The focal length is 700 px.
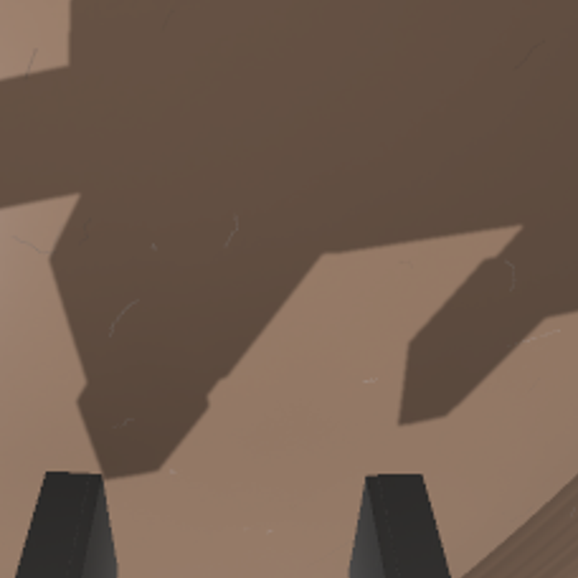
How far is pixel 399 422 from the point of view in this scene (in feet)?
0.341

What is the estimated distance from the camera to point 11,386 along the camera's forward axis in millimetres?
82

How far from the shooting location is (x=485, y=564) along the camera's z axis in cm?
14.2

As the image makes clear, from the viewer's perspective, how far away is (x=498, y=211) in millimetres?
83

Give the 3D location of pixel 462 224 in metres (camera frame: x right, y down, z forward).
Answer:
(0.021, -0.008, 0.083)

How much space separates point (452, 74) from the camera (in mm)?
70

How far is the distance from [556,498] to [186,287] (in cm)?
9.5

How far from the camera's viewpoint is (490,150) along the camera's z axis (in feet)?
0.252

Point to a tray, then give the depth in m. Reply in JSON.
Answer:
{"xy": [193, 105], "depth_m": 0.066}

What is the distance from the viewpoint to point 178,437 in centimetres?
9.5

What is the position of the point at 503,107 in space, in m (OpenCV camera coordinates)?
(0.024, -0.020, 0.074)

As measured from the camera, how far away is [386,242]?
82 mm
